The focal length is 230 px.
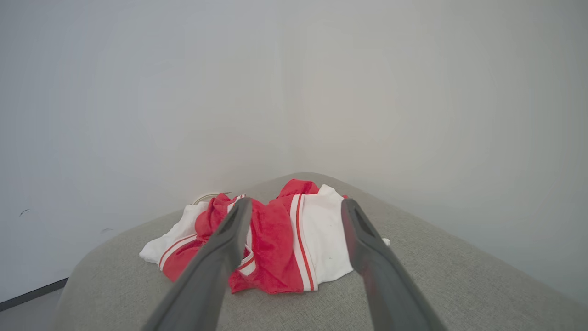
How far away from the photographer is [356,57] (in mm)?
514

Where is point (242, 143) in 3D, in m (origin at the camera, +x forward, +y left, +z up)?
(0.884, 0.197, 0.081)

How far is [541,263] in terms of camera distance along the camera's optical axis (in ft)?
1.038

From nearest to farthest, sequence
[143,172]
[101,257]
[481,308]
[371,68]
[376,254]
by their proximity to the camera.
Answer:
[376,254], [481,308], [101,257], [371,68], [143,172]

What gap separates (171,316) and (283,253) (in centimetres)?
21.5

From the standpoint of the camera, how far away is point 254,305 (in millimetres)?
231

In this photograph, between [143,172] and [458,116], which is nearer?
[458,116]

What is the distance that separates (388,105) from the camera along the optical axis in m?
0.478

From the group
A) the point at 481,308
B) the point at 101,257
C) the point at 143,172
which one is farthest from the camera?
the point at 143,172

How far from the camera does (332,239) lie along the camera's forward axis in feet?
0.955

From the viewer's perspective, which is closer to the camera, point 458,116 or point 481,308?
point 481,308

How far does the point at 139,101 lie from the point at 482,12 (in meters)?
0.840

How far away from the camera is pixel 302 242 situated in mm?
279

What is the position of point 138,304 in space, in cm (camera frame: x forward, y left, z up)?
(24.8, 17.4, -15.7)

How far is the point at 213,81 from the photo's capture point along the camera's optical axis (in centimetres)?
75.1

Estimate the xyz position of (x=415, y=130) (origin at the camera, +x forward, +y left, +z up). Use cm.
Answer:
(43.9, -23.8, 6.7)

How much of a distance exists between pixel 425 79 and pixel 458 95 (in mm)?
64

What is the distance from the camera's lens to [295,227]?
0.972 ft

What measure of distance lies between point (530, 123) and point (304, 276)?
0.362m

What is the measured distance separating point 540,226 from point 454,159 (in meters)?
0.148

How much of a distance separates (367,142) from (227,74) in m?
0.515

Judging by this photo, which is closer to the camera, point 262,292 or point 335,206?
point 262,292

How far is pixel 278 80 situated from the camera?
82.5 centimetres
